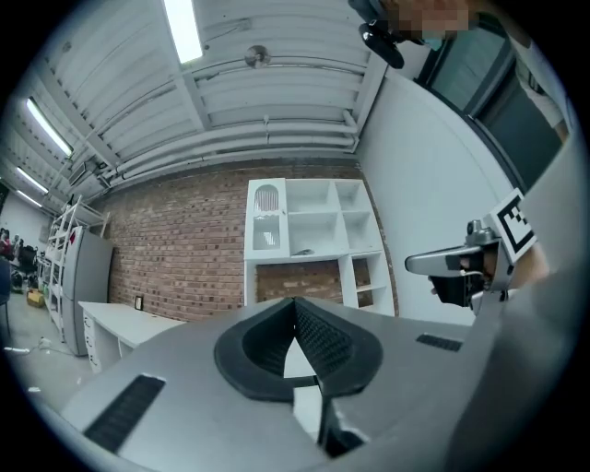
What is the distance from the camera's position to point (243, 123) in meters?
1.44

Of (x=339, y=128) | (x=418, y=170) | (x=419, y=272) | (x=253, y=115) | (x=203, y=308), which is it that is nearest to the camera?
(x=419, y=272)

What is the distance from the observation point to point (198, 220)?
1289 mm

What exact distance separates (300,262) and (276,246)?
12.55 inches

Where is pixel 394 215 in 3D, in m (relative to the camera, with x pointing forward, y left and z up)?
(1.210, -1.004, 0.171)

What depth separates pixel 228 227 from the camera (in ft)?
4.22

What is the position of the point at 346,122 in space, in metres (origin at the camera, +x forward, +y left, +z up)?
(1.399, -0.651, 1.369)

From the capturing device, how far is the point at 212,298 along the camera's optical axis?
1.05m

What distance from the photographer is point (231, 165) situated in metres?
1.58

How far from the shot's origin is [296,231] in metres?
1.24

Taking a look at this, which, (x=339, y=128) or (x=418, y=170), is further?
(x=339, y=128)

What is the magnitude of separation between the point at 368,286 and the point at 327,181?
938 millimetres

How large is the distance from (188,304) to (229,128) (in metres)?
1.76

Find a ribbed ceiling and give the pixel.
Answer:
(277, 91)

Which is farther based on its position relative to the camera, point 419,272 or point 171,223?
point 171,223

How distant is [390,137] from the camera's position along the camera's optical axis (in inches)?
42.07

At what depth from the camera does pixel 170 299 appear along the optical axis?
99.5 cm

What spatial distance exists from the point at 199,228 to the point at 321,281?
1.29 meters
